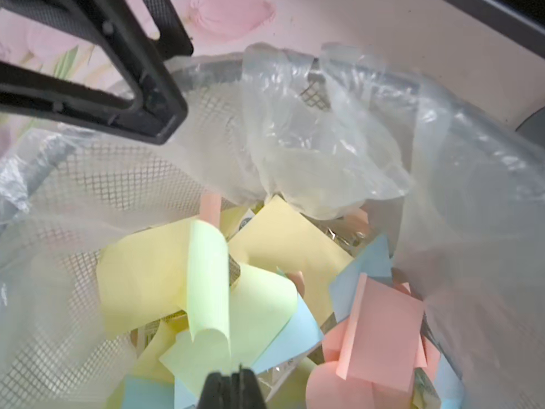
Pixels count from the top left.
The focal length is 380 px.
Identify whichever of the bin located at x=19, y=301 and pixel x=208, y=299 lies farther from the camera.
Pixel x=208, y=299
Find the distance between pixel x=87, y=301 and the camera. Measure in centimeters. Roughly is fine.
20 cm
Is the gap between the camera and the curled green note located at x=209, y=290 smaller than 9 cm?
No
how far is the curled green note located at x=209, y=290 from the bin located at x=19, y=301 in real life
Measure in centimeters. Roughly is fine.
9 cm
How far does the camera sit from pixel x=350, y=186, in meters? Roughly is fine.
0.15 m
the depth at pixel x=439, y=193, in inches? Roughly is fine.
5 in
